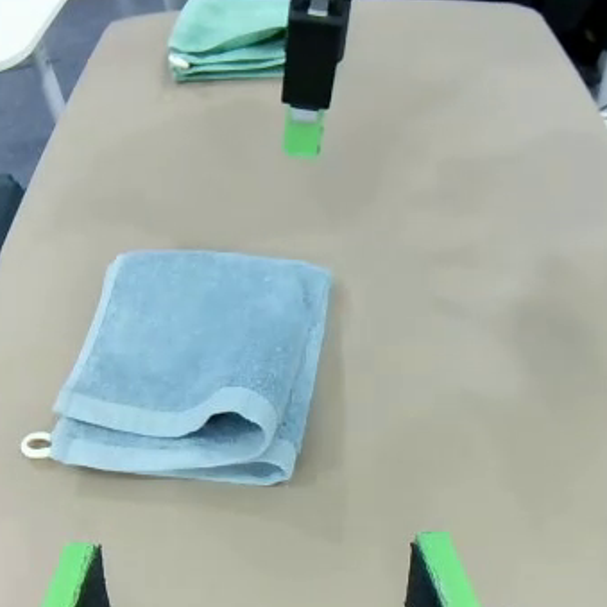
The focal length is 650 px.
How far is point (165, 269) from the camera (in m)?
0.504
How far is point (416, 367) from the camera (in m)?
0.443
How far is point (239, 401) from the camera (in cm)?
40.9
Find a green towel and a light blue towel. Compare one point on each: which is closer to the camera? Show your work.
Green towel: at (226, 34), depth ≈ 67.8 cm
Light blue towel: at (190, 384), depth ≈ 45.1 cm
Comparison: 45.1 < 67.8
Closer: light blue towel
